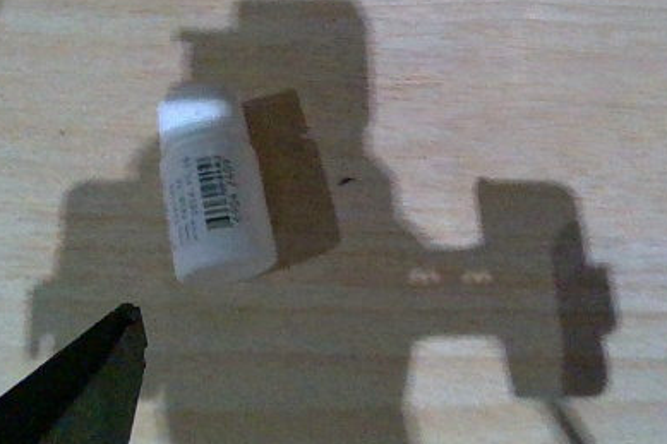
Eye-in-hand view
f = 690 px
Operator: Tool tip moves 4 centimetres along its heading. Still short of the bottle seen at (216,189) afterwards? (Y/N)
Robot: Y
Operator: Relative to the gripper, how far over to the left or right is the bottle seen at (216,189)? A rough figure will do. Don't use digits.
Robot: Left by five centimetres
